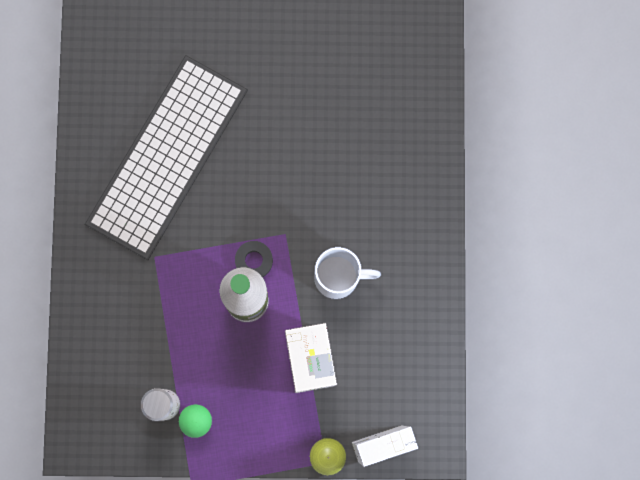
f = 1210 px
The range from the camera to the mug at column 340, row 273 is 2.16 m.
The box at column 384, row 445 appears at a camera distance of 1.97 m.
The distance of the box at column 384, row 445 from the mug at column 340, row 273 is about 0.34 m.
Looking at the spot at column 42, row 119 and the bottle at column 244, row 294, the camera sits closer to the bottle at column 244, row 294.
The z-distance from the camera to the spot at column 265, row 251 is 2.15 m.
